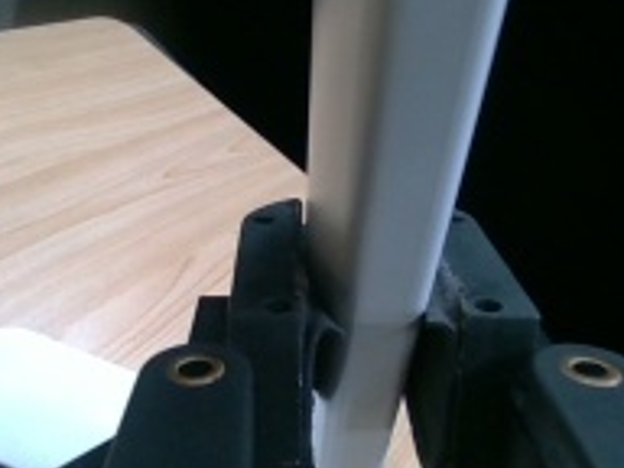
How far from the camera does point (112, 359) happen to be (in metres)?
0.36

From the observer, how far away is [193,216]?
18.60 inches

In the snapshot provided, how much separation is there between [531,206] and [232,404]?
1.00m

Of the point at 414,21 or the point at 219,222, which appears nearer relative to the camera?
the point at 414,21

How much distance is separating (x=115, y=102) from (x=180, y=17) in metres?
0.70

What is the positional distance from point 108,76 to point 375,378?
50.0 centimetres

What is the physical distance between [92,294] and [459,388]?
1.100 feet

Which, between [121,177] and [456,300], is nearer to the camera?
[456,300]

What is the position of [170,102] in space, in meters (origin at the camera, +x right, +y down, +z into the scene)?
(-0.113, -0.105, 0.557)

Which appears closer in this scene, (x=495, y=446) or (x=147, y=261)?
(x=495, y=446)

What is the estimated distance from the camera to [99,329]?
1.218 feet

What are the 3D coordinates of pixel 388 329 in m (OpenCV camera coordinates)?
(0.009, 0.011, 0.085)

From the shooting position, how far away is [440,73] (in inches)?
2.51

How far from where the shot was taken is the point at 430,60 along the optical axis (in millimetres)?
63

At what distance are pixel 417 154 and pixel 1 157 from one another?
1.343 ft

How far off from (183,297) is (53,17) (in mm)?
1085

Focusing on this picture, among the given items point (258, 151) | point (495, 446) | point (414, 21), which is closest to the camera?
point (414, 21)

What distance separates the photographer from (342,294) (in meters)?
0.08

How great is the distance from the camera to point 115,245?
0.42 m

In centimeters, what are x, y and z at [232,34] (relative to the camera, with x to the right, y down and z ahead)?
(-12.9, -32.3, 112.7)

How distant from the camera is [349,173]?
0.236ft

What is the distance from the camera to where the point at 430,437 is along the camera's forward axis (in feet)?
0.28

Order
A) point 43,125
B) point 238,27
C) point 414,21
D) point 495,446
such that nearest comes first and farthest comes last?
point 414,21, point 495,446, point 43,125, point 238,27
